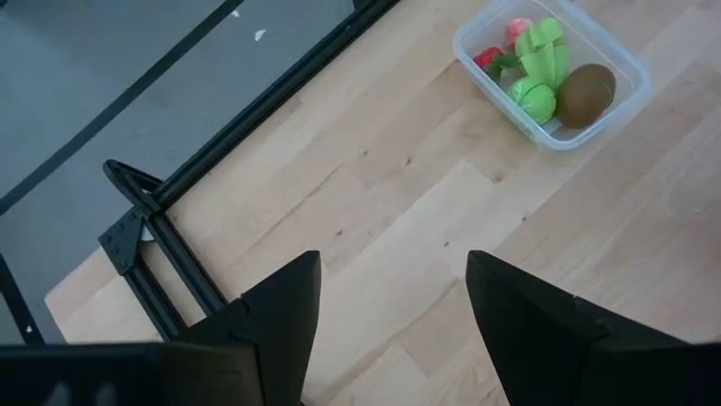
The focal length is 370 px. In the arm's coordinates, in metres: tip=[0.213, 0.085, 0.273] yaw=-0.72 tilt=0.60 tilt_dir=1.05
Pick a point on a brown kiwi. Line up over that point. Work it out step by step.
Brown kiwi: at (586, 95)
Spot straight below the gripper: (410, 289)
Error right in the picture ≈ 0.176 m
Error up in the picture ≈ 0.181 m
Picture right, in the arm's axes = (cos(yaw), sin(yaw)) = (cos(-0.72), sin(-0.72)) = (0.752, -0.659)
Picture up, in the arm's axes = (-sin(yaw), cos(yaw)) = (0.659, 0.752)
Move = error right × picture right + error up × picture up = 0.176 × (0.752, -0.659) + 0.181 × (0.659, 0.752) = (0.252, 0.020) m
Target = tip + move = (0.213, 0.085) + (0.252, 0.020) = (0.465, 0.105) m
Distance to move = √(0.252² + 0.020²) = 0.253 m
Lined up before moving (within 0.02 m)? 0.253 ≥ 0.02, so no
